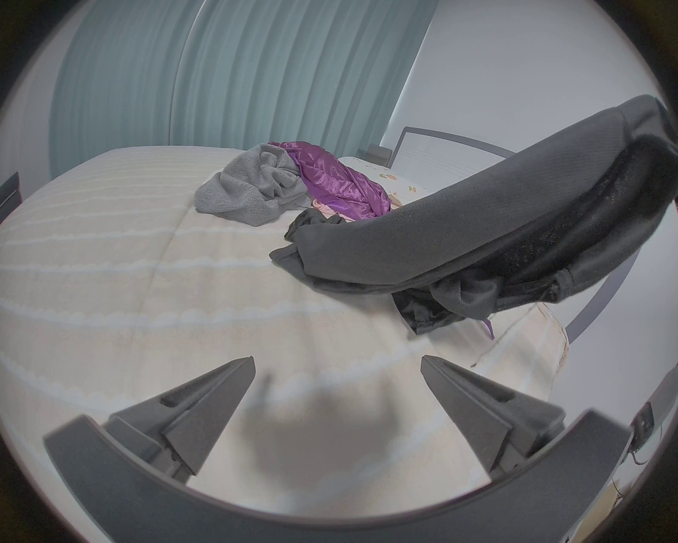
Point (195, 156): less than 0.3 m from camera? No
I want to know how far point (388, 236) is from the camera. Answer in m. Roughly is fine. Depth: 0.14 m.
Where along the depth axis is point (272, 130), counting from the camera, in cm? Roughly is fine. 111 cm or so.
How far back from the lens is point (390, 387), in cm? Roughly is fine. Around 15 cm.
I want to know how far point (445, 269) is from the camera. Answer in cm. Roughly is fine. That's 14 cm.
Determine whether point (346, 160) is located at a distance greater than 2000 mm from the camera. No
